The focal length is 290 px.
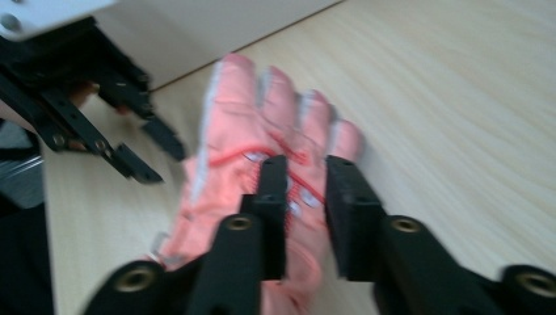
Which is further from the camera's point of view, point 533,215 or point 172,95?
point 172,95

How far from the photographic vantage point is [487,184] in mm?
216

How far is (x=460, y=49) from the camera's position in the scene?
28.4 centimetres

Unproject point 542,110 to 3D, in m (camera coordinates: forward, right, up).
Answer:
(0.238, 0.223, 0.039)

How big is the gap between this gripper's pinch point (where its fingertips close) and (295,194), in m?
0.08

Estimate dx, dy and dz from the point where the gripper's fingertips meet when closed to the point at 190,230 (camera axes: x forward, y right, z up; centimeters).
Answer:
(7.7, -6.6, -4.2)

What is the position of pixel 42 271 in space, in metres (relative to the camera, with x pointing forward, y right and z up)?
(0.316, -0.262, -0.127)

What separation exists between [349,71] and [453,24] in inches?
5.02

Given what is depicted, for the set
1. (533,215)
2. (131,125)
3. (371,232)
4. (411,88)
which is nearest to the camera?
(371,232)

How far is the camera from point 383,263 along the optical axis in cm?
7.3

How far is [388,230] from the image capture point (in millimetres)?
71

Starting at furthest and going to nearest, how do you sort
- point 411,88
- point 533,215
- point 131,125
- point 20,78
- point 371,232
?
point 131,125
point 411,88
point 533,215
point 20,78
point 371,232

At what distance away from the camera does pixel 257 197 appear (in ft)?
0.27

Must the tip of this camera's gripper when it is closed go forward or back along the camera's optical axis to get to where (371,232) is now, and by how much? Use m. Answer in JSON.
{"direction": "back", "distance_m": 0.034}

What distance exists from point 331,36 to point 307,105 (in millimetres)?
131

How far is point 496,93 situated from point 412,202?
0.14m

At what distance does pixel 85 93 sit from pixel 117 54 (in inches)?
1.52

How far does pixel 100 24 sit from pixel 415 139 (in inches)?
11.43

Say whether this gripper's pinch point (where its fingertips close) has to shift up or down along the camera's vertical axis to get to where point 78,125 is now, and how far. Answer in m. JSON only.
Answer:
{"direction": "up", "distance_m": 0.028}

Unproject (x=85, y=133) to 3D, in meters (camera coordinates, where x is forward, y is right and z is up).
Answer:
(0.192, -0.130, 0.016)

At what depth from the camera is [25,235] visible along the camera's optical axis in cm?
33.6

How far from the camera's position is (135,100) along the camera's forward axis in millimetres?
214

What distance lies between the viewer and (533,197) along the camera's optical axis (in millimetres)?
207

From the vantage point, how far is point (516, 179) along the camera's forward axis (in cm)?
21.4

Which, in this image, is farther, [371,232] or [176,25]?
[176,25]

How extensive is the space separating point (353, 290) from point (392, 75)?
202 mm

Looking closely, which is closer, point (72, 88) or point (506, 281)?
point (506, 281)
